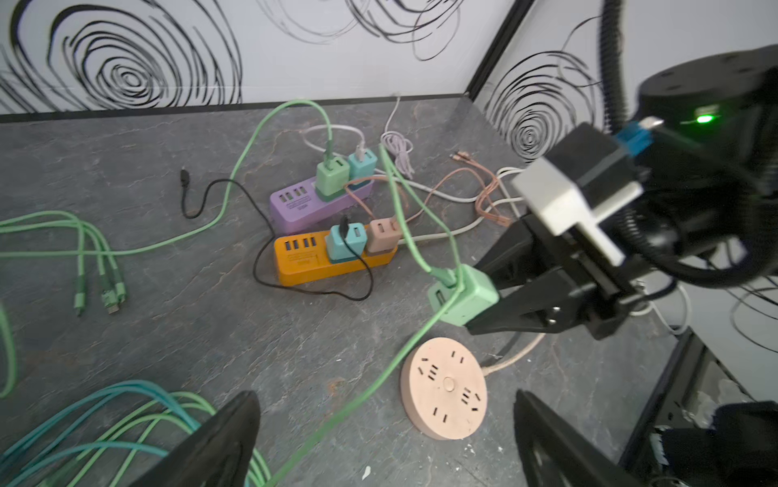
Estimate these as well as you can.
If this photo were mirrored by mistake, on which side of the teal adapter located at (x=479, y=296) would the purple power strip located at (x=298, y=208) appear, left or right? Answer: Right.
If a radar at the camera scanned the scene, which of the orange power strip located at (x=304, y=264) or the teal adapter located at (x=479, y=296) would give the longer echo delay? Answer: The orange power strip.
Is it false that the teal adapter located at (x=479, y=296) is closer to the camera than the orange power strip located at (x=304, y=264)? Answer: No.
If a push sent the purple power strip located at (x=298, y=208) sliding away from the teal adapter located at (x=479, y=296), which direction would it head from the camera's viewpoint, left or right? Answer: Left.
